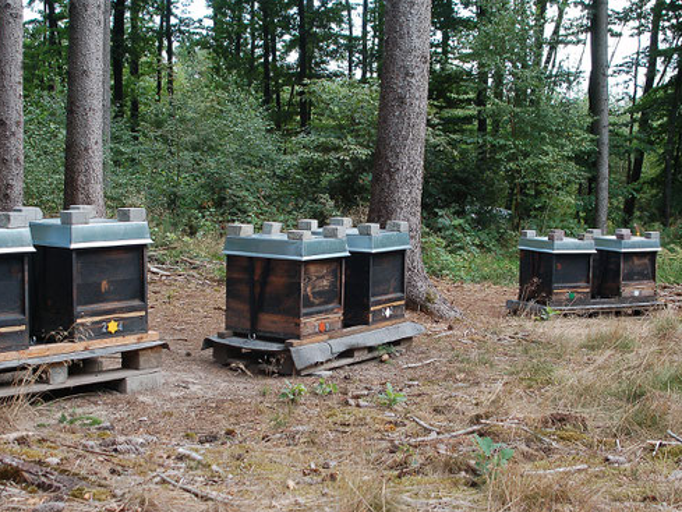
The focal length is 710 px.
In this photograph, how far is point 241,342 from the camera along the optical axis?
6.65 meters

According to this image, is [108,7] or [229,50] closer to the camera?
[108,7]

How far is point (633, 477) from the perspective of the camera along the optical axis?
4.12m

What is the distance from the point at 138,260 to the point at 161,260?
22.3 feet

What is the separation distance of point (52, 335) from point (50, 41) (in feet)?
80.8

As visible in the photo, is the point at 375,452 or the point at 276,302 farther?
the point at 276,302

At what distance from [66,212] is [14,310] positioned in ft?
2.73

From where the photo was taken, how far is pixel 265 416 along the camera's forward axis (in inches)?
207

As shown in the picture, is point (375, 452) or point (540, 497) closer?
point (540, 497)

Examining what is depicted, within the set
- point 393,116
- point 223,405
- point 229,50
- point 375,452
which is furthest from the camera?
point 229,50

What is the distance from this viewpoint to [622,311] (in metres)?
10.2

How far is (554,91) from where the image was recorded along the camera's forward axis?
1876cm

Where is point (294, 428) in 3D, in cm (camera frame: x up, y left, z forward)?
(-120, 32, 497)

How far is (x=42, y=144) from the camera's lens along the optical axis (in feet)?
49.6

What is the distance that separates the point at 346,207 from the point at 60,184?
6469mm

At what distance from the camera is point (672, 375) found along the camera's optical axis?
604cm

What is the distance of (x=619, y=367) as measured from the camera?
632 cm

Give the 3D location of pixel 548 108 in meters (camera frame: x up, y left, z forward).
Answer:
(3.70, -5.18, 18.16)

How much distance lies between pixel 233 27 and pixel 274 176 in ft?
49.8

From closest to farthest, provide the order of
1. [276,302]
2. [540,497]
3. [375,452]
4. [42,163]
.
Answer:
[540,497] → [375,452] → [276,302] → [42,163]

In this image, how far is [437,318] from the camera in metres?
9.28

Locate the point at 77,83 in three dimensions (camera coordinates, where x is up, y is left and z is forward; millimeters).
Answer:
(2317, 3529, 9367)

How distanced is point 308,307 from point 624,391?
269 cm
